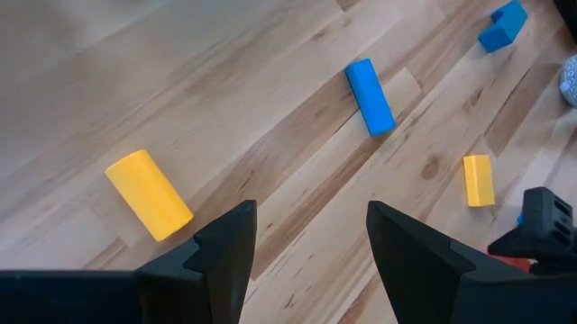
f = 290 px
Q1. Sweeping your gaze from the left side of the picture, which of the yellow block located at [145, 188] or the blue block located at [361, 75] would you notice earlier?
A1. The yellow block

Q2. If the yellow block located at [145, 188] were slid straight up to the top edge of the photo, would it still be in the right half?
A2. No

Q3. Would the yellow block located at [145, 188] have a smaller row number than the blue block located at [361, 75] in an image array where row 0 is the top?
A3. No

